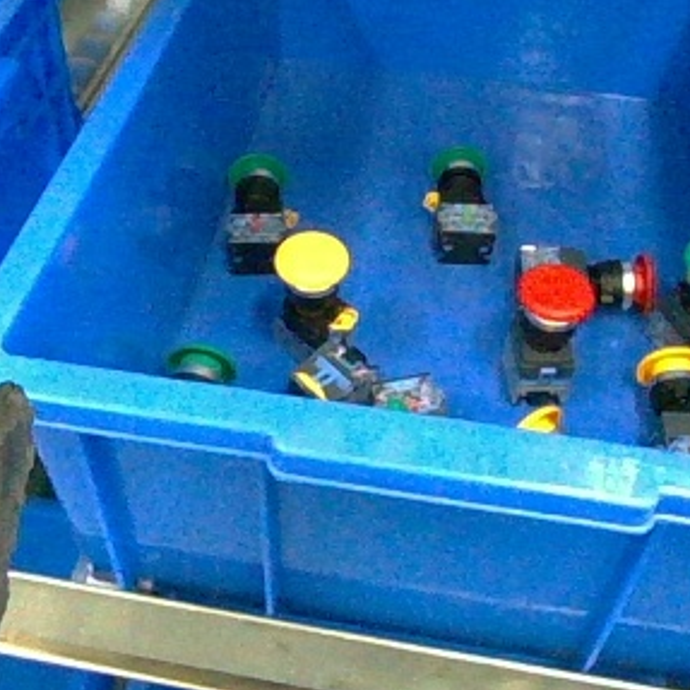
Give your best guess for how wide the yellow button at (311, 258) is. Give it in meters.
0.041
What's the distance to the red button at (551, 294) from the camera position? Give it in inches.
20.4
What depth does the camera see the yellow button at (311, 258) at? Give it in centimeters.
53.6
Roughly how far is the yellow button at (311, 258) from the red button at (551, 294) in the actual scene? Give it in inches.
5.2
